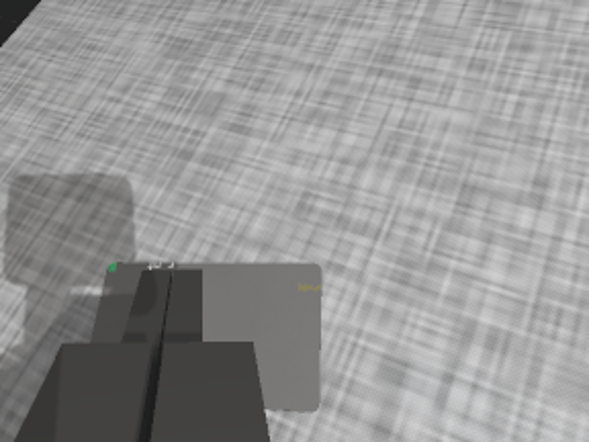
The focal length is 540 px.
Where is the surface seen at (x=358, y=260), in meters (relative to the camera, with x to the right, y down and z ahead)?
(0.023, 0.015, 0.203)

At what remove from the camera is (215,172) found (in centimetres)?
23.0

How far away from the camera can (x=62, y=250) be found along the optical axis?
0.217 m

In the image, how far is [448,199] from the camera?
0.699 ft

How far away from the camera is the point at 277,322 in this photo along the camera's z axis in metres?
0.192

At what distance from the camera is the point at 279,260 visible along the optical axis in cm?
20.5

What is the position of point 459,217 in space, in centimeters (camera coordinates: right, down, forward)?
(5.9, -0.1, 20.8)

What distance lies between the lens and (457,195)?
0.214 metres

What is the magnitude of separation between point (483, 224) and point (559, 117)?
2.28 inches

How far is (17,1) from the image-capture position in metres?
1.592

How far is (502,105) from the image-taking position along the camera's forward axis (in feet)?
0.768
